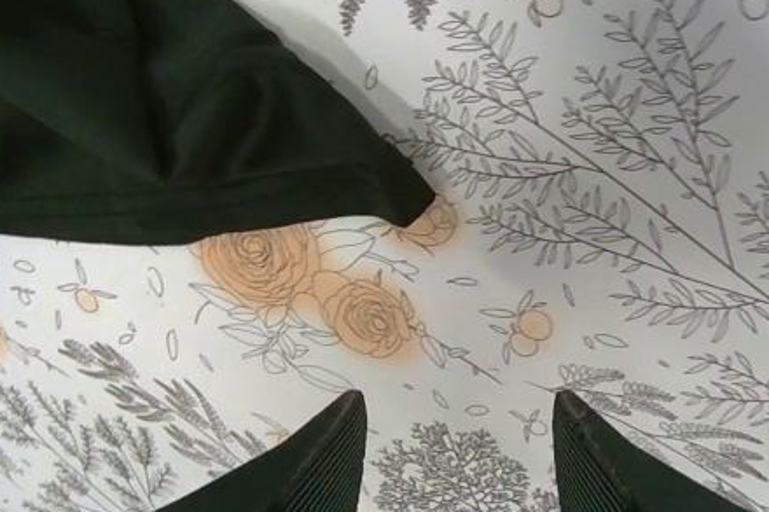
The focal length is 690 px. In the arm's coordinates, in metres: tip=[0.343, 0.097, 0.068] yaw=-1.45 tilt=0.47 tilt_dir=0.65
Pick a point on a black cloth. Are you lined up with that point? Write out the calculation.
Black cloth: pixel (96, 100)
Where the gripper would land: (509, 299)
Gap right in the image ≈ -0.093 m
Gap up in the image ≈ 0.059 m
Image right, in the arm's axes = (cos(yaw), sin(yaw)) = (cos(-1.45), sin(-1.45)) = (0.121, -0.993)
Image up, in the arm's axes = (-sin(yaw), cos(yaw)) = (0.993, 0.121)
Move = gap right · image right + gap up · image up = -0.093 · (0.121, -0.993) + 0.059 · (0.993, 0.121) = (0.047, 0.099) m
Goal = tip + move = (0.343, 0.097) + (0.047, 0.099) = (0.390, 0.196) m
Distance to move = √(0.047² + 0.099²) = 0.110 m
Lined up (within 0.02 m)? 0.110 ≥ 0.02, so no
